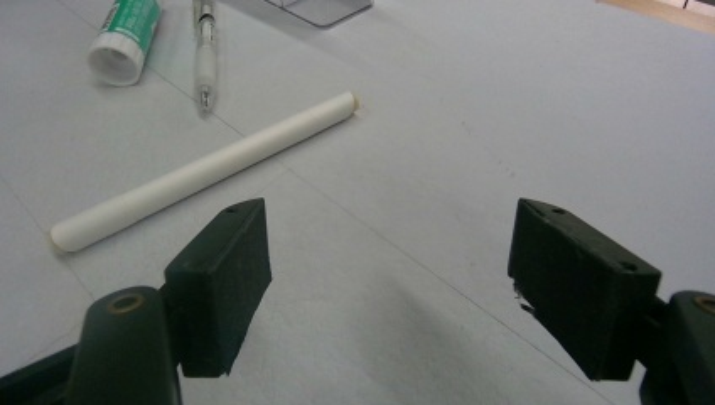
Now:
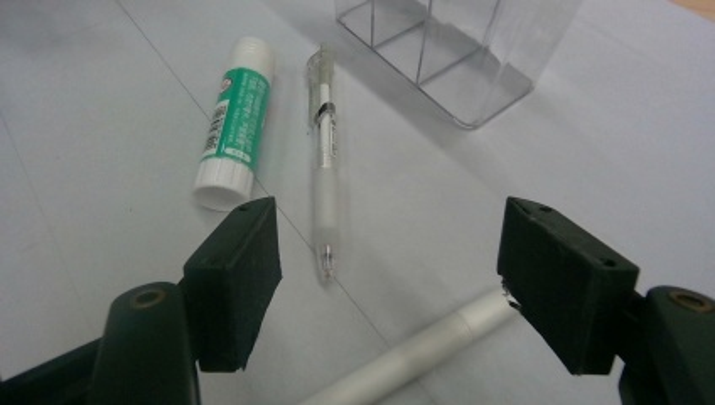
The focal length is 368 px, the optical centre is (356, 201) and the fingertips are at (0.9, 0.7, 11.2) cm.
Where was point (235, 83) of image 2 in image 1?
out of view
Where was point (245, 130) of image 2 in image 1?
[134, 21]
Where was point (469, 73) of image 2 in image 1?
out of view
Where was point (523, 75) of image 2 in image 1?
out of view
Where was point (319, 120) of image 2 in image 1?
[200, 23]
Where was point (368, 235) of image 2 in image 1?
[240, 85]
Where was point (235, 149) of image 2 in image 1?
[124, 29]
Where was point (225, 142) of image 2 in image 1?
[115, 23]
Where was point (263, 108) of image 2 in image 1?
[152, 16]
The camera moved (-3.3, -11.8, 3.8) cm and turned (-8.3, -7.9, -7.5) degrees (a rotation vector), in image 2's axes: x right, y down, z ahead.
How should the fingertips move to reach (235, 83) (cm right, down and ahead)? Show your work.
In image 1: out of view, so can't triangulate
Estimated depth ~ 18.3 cm
Right of the camera = (x - centre x) * depth / focal length = (235 - 356) * 18.3 / 368 = -6.0 cm
Down from the camera = (y - centre y) * depth / focal length = (83 - 201) * 18.3 / 368 = -5.9 cm
From the fingertips = (right, down, depth) - fingertips = (-6.0, -5.9, 18.3) - (0.9, 0.7, 11.2) = (-6.9, -6.6, 7.1) cm
If I closed now, would that point be between the fingertips? no
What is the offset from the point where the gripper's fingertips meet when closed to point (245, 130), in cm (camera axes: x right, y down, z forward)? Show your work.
In image 1: (134, 21)
Lens distortion: small
Corrected for the turn = (134, 21) rotated by (8.3, 7.9, 7.5) degrees = (211, -61)
Disparity in y = -61 - 130 = -191 px
Pixels from centre = -61 - 201 = -262 px
Depth = (focal length * move down - pixels from centre * move ahead) / disparity = (368 * (-11.8) - (-262) * 3.8) / (-191) = (-4342.4 - (-995.6)) / (-191) = -3346.8 / (-191) = 17.5 cm
Right of the camera = (x - centre x) * depth / focal length = (245 - 356) * 17.5 / 368 = -5.3 cm
Down from the camera = (y - centre y) * depth / focal length = (130 - 201) * 17.5 / 368 = -3.4 cm
From the fingertips = (right, down, depth) - fingertips = (-5.3, -3.4, 17.5) - (0.9, 0.7, 11.2) = (-6.2, -4.1, 6.3) cm
If I closed now, would that point be between the fingertips? no
